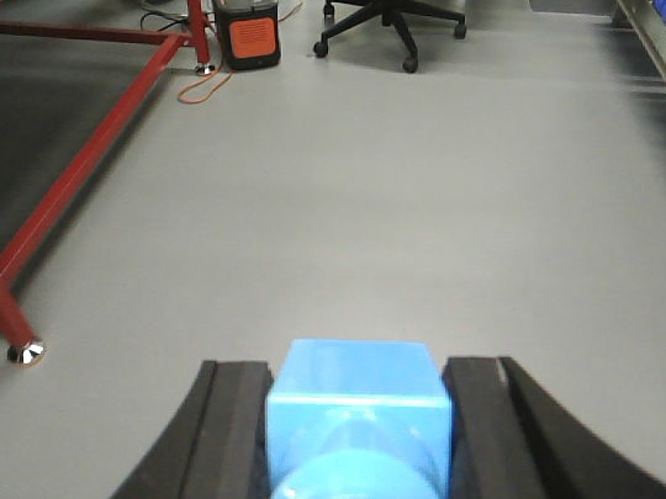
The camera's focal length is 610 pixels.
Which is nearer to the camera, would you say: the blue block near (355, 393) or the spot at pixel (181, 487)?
The spot at pixel (181, 487).
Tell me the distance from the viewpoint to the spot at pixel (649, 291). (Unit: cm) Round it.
Around 158 cm.
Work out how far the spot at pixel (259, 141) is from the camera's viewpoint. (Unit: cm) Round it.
Around 205 cm.
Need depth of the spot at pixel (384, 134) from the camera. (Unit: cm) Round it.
Around 208 cm.
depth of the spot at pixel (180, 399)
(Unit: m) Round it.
Around 1.37 m.
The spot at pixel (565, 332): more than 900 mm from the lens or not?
Yes.
